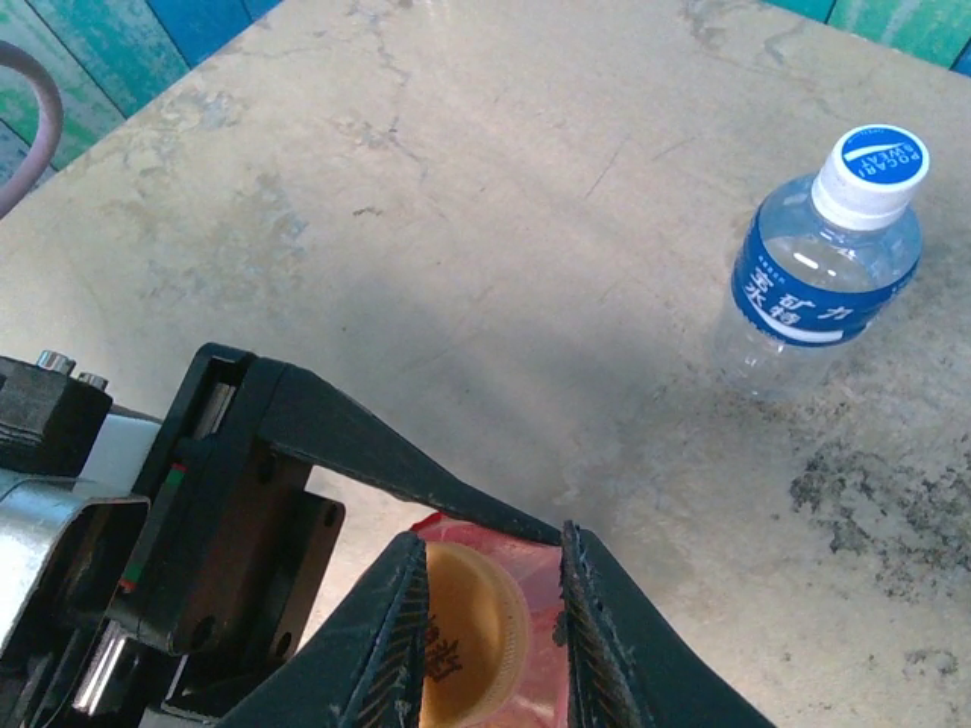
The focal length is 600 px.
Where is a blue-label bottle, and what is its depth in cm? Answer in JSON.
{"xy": [829, 255], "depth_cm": 22.3}
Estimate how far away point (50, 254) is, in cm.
45.8
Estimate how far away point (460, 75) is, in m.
0.476
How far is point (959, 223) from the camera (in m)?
0.358
